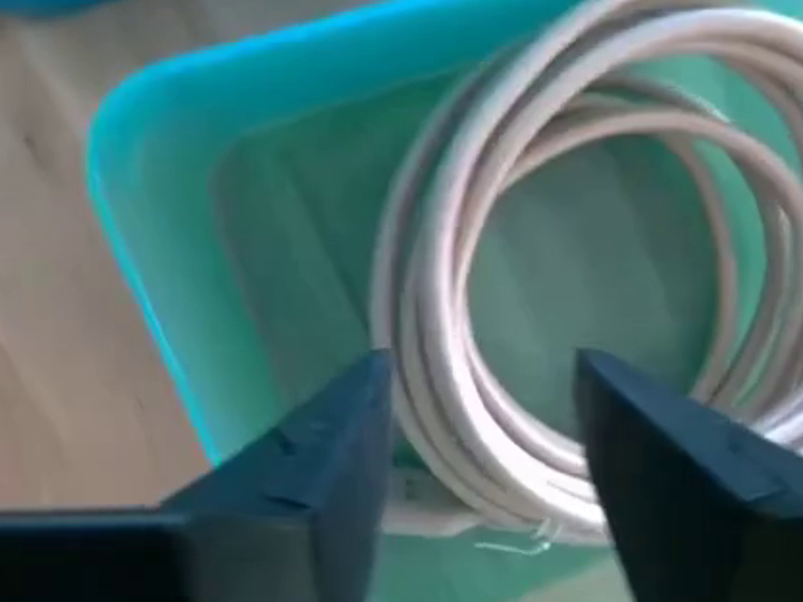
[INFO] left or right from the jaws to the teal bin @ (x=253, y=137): left
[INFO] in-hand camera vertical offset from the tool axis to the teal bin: up: 28 mm
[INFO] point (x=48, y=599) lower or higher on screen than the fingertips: lower
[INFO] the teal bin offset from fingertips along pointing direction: 79 mm
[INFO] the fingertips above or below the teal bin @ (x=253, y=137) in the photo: below
